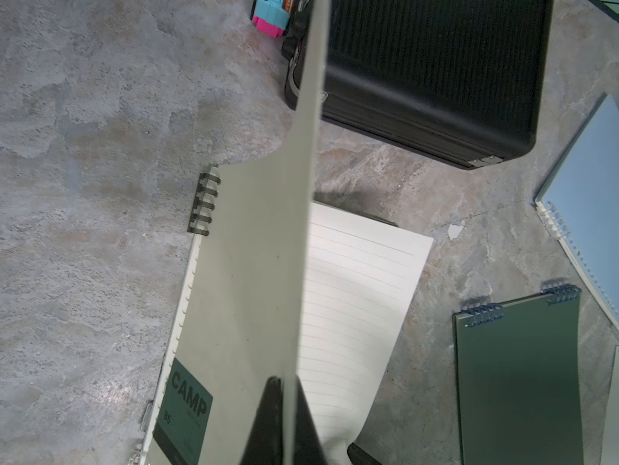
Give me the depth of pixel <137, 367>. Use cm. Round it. 18 cm
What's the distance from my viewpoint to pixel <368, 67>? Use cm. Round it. 18 cm
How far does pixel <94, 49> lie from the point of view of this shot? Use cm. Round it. 17 cm
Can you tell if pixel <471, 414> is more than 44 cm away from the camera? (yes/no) no
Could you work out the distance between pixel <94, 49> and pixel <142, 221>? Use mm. 121 mm
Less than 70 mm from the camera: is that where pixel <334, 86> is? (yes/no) no
